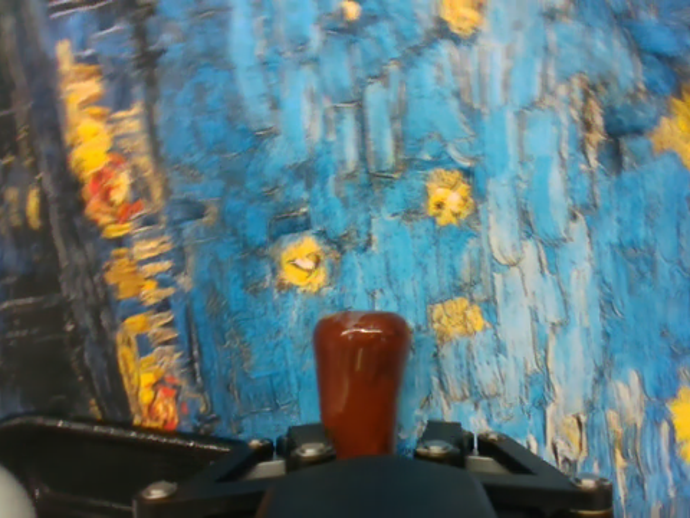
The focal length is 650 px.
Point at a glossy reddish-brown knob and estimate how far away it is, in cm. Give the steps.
Position in the image: (361, 340)
Endpoints: (319, 384), (400, 384)
Size in pixels = 400 - 319 = 81 px
True size ~ 2.8 cm
Depth = focal length * true size / size in pixels = 650 * 2.8 / 81 = 22.5 cm
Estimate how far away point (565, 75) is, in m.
0.282
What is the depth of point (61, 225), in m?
0.300
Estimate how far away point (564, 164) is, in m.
0.285
